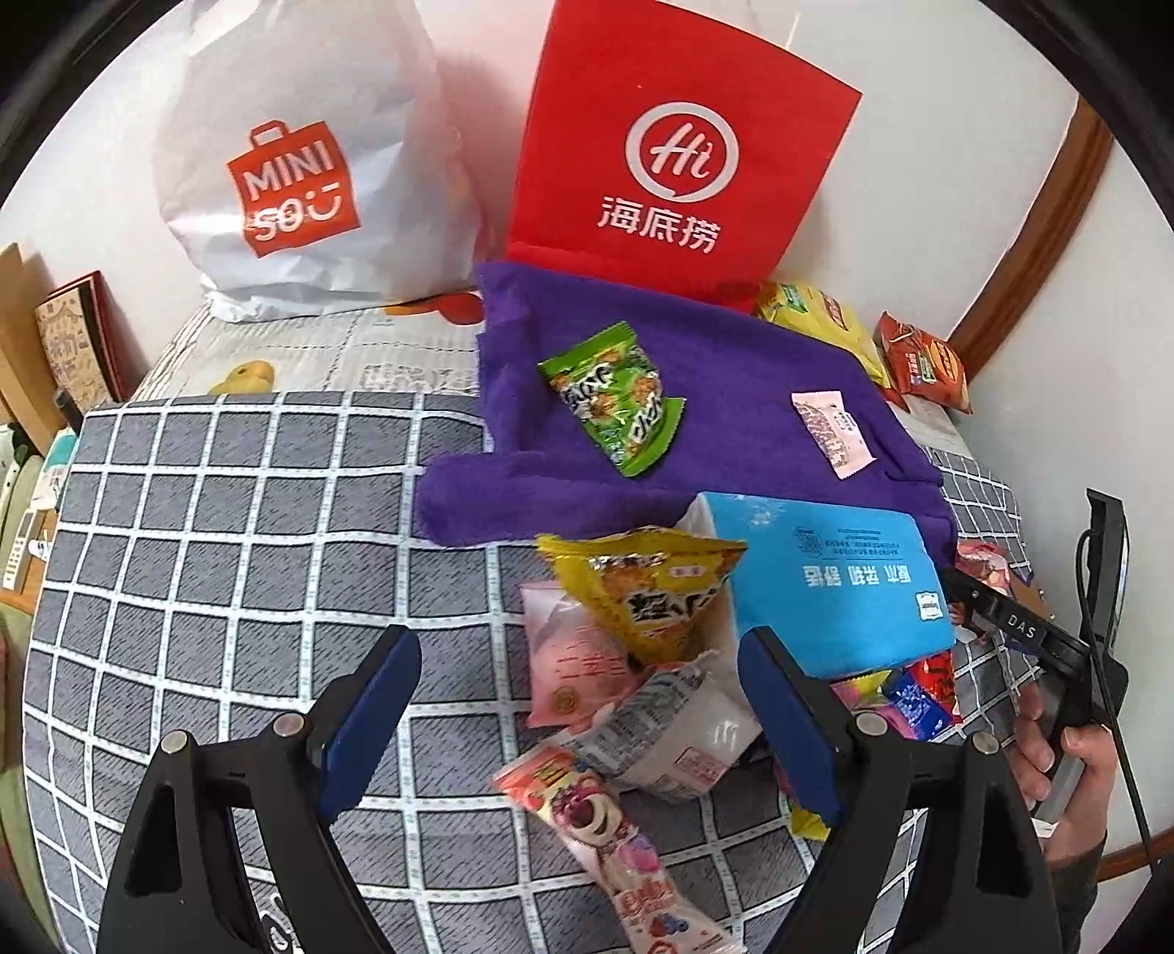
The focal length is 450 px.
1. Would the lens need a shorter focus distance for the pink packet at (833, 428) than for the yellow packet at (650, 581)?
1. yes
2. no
2
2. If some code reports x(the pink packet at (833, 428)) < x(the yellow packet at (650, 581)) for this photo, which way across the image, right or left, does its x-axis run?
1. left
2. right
1
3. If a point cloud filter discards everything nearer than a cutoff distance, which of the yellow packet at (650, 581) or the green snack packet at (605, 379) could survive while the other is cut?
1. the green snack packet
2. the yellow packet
1
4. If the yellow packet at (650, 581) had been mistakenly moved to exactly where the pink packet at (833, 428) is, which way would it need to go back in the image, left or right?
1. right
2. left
2
